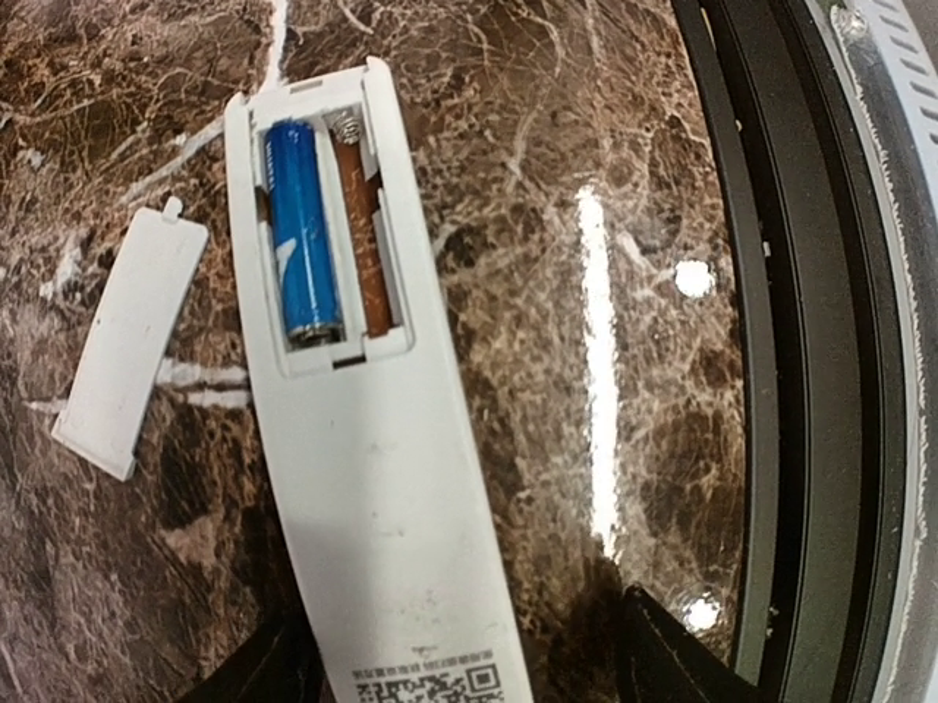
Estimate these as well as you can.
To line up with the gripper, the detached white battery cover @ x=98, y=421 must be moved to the right in this image.
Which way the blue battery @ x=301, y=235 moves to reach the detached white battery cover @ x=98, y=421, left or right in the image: left.
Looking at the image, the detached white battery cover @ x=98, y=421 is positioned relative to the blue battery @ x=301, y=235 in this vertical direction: down.
